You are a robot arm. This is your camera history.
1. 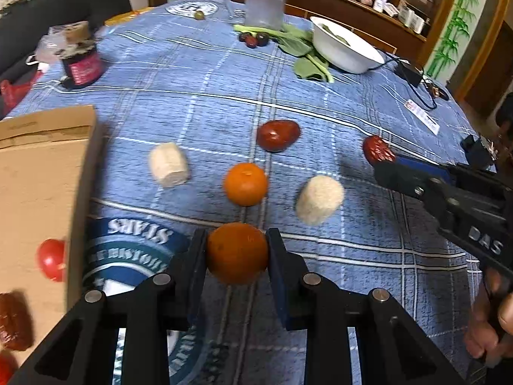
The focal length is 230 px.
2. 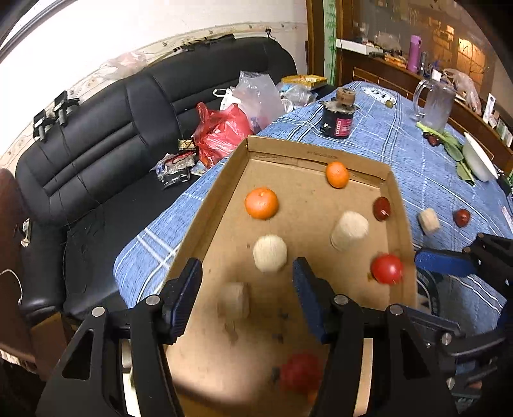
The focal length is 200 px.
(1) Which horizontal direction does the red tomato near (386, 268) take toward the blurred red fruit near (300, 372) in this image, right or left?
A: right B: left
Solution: B
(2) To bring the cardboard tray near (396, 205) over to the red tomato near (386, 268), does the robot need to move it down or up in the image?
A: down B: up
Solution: A
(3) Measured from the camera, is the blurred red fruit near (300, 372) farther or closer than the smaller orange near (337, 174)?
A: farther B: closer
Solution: B
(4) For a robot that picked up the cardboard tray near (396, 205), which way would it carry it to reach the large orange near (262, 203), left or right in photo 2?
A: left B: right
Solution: A
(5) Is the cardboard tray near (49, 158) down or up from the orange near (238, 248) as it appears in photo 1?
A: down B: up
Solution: B
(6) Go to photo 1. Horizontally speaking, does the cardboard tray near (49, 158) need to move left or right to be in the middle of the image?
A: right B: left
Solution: A
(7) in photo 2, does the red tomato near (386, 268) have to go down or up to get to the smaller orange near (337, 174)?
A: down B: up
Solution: B
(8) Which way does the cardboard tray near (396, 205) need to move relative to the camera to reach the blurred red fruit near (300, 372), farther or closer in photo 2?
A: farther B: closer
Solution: B
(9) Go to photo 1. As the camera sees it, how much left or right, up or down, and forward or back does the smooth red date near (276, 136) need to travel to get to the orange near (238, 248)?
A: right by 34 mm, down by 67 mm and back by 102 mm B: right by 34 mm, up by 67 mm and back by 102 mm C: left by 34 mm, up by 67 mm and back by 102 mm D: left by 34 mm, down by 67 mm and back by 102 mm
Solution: D
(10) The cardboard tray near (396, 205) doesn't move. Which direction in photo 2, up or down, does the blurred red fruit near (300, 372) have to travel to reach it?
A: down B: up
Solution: B
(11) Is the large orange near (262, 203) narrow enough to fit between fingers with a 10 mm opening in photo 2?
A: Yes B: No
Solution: B
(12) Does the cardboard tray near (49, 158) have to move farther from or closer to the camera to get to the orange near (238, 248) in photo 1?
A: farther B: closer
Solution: B
